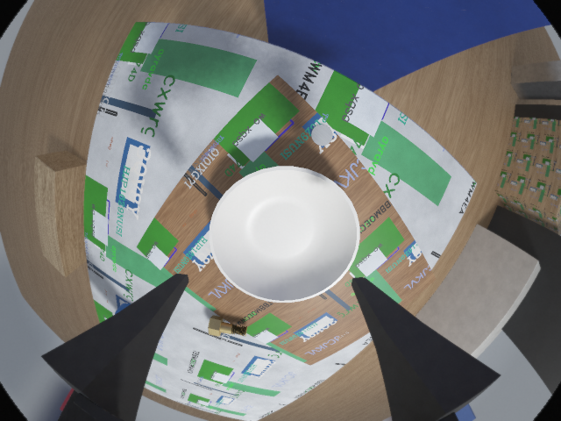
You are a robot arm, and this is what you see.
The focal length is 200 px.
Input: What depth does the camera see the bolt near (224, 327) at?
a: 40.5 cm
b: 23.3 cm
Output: b: 23.3 cm
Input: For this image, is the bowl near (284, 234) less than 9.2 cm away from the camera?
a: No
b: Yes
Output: a: No
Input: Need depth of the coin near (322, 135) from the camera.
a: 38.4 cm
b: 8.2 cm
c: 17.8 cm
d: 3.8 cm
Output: c: 17.8 cm
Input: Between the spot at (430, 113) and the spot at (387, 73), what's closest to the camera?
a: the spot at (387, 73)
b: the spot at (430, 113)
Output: a: the spot at (387, 73)
